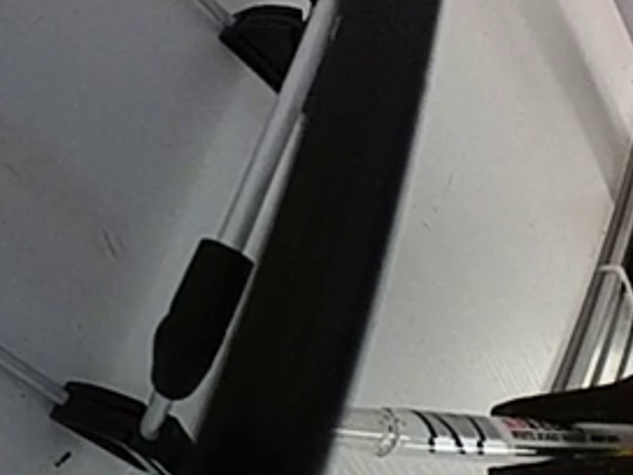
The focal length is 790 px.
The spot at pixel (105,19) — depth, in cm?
around 25.4 centimeters
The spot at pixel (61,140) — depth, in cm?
around 23.5 centimeters
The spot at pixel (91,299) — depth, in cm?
around 23.6 centimeters
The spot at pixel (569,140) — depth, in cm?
around 52.1 centimeters
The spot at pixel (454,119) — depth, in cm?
around 41.0 centimeters
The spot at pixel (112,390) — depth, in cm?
around 23.2 centimeters
